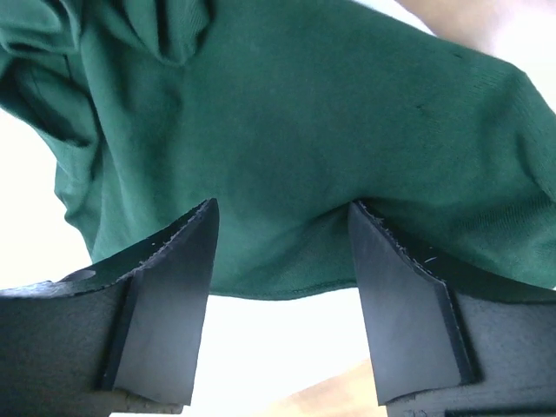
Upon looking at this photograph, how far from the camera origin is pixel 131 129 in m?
0.186

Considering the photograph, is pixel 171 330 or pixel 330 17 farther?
pixel 330 17

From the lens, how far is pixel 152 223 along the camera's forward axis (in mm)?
197

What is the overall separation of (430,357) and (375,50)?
0.118m

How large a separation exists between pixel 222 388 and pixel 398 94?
23.8 cm

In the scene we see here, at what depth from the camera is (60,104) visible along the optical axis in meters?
0.198

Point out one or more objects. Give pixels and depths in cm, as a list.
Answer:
- bunched green sleeve (304,130): 15.9 cm

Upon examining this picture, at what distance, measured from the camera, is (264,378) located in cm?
23.4

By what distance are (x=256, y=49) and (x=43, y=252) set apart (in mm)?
250

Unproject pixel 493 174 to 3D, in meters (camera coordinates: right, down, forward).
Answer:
(0.089, -0.012, 0.140)

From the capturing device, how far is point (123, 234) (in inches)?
8.44

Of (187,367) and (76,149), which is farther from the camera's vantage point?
(76,149)

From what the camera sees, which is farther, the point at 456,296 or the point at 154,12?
the point at 154,12

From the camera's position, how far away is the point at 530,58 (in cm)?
12.2

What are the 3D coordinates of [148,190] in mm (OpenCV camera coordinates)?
(-77, -7, 194)

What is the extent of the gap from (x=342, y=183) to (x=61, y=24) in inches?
6.77

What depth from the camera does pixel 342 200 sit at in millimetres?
162

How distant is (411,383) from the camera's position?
3.76 inches
